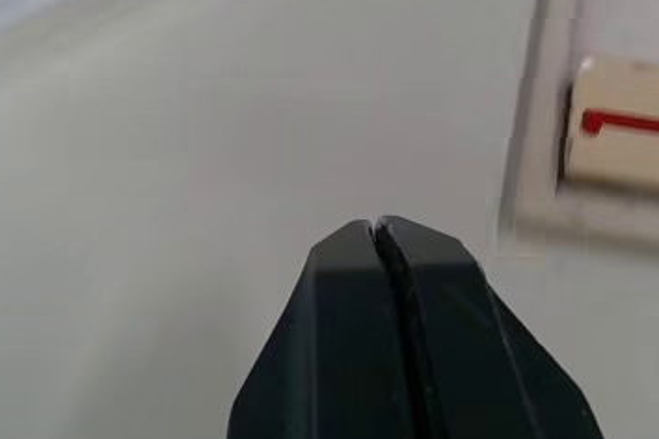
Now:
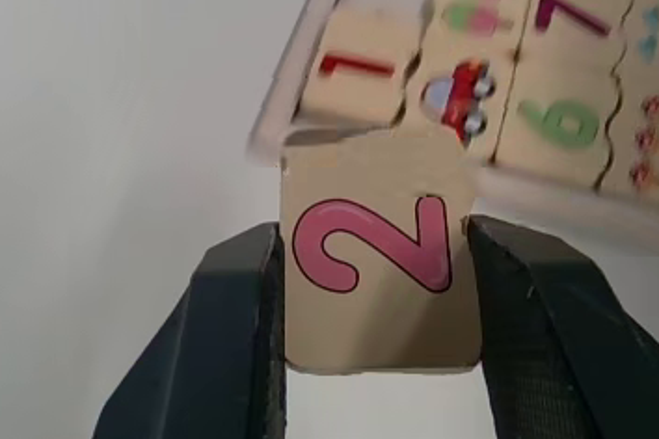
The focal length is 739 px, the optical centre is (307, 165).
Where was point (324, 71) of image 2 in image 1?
[588, 131]
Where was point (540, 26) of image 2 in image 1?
out of view
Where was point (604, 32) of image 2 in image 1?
out of view
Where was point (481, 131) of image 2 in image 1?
out of view
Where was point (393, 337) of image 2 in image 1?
moved
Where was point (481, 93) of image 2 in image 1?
out of view
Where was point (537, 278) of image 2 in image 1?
on the gripper
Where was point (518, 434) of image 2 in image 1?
on the gripper
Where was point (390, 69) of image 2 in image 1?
out of view
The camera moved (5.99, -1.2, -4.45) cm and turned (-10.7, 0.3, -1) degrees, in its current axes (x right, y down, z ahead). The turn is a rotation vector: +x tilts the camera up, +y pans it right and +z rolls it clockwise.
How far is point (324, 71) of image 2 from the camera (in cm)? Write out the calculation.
Match in image 1: (588, 131)
Lens distortion: small
With the camera's turn undone = (588, 131) rotated by (10.7, -0.3, 1) degrees = (593, -5)
Shift in x = 593 − 324 = 269 px
Pixels from centre = 593 − 307 = 286 px
Depth = (focal length × move right − pixels from centre × move ahead) ÷ shift = (739 × 5.99 − 286 × (-4.45)) ÷ 269 = (4426.61 − (-1272.7)) ÷ 269 = 5699.31 ÷ 269 = 21.2 cm
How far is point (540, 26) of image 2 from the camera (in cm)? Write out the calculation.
Match in image 1: out of view, so can't triangulate
Depth by eye ≈ 21.2 cm
